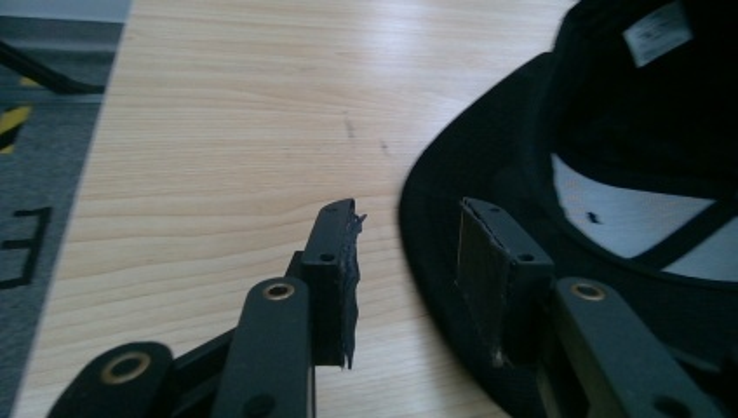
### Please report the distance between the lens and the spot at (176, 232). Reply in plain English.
Close to 180 mm.

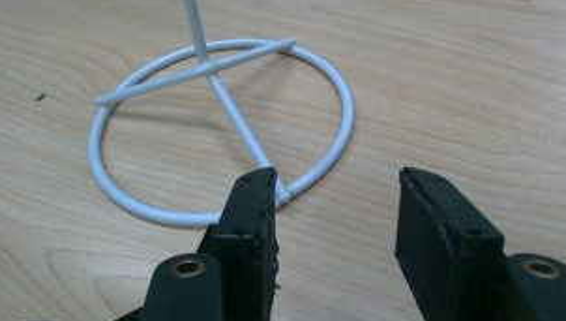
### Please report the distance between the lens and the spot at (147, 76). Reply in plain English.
Close to 250 mm.

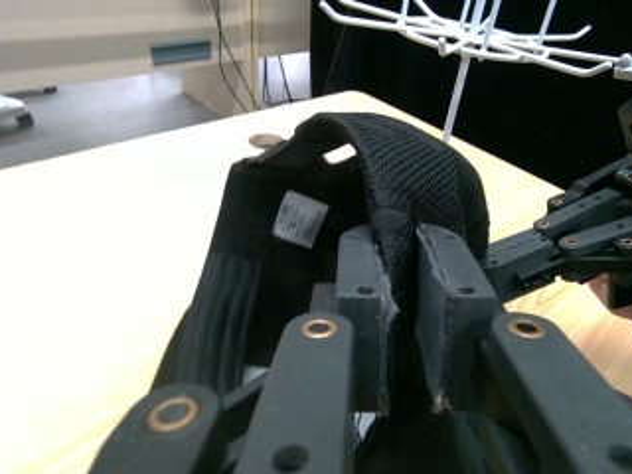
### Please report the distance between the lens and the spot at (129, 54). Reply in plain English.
Close to 1351 mm.

